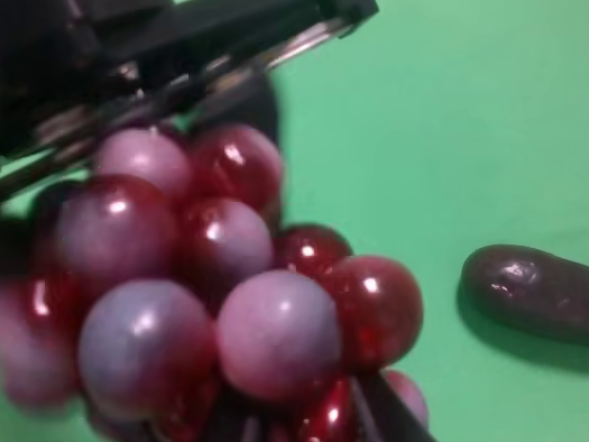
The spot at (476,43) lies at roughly 456 mm from the camera.
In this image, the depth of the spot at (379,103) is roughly 427 mm.
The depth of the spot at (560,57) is 465 mm.
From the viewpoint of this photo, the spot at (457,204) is 414 mm away.
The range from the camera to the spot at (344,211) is 399 mm.
